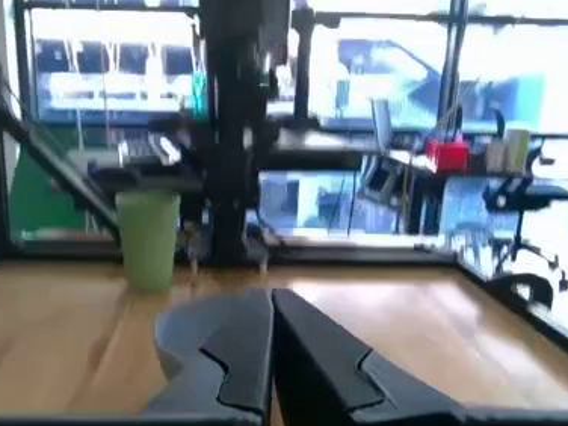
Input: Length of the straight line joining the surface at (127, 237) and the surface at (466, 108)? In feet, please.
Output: 12 feet
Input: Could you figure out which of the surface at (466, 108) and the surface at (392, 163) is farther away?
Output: the surface at (466, 108)
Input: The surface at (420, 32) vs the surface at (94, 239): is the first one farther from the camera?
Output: yes
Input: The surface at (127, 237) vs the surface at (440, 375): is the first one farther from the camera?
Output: yes
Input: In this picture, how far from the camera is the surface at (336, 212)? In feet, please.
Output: 12 feet
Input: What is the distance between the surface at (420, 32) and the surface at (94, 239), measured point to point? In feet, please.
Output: 11 feet
